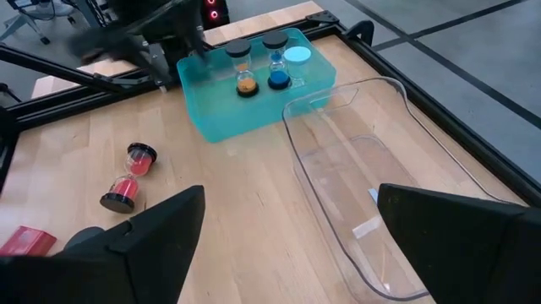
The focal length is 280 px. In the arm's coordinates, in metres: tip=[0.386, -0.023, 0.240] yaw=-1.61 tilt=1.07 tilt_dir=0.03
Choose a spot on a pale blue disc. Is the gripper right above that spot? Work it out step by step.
Pale blue disc: at (297, 56)
Where the gripper would land: below the picture
Error right in the picture ≈ 0.016 m
Error up in the picture ≈ 0.349 m
Picture right, in the arm's axes = (cos(yaw), sin(yaw)) = (cos(-1.61), sin(-1.61)) = (-0.039, -0.999)
Picture up, in the arm's axes = (-sin(yaw), cos(yaw)) = (0.999, -0.039)
Move = error right × picture right + error up × picture up = 0.016 × (-0.039, -0.999) + 0.349 × (0.999, -0.039) = (0.348, -0.030) m
Goal = tip + move = (0.386, -0.023) + (0.348, -0.030) = (0.734, -0.053) m
Length of the move = √(0.348² + (-0.030)²) = 0.349 m
Lined up (within 0.02 m)? 0.349 ≥ 0.02, so no
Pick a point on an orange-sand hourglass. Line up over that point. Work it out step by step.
Orange-sand hourglass: at (245, 74)
Where the gripper would land: below the picture
Error right in the picture ≈ -0.081 m
Error up in the picture ≈ 0.389 m
Picture right, in the arm's axes = (cos(yaw), sin(yaw)) = (cos(-1.61), sin(-1.61)) = (-0.039, -0.999)
Picture up, in the arm's axes = (-sin(yaw), cos(yaw)) = (0.999, -0.039)
Move = error right × picture right + error up × picture up = -0.081 × (-0.039, -0.999) + 0.389 × (0.999, -0.039) = (0.392, 0.066) m
Goal = tip + move = (0.386, -0.023) + (0.392, 0.066) = (0.778, 0.043) m
Length of the move = √(0.392² + 0.066²) = 0.398 m
Lined up already (within 0.02 m)? 0.398 ≥ 0.02, so no
